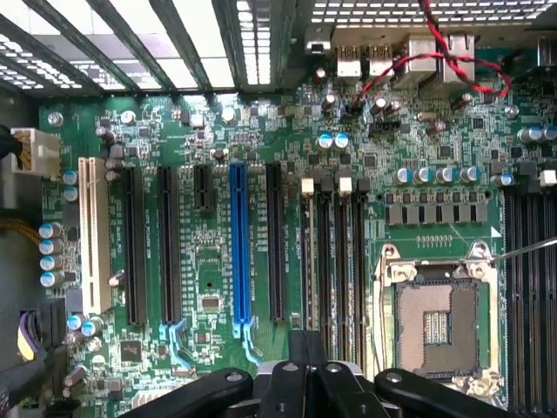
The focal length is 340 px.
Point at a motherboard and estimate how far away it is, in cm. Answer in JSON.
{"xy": [221, 222], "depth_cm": 20.3}
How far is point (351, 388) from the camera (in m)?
0.086
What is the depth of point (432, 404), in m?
0.081
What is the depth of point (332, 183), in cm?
18.6
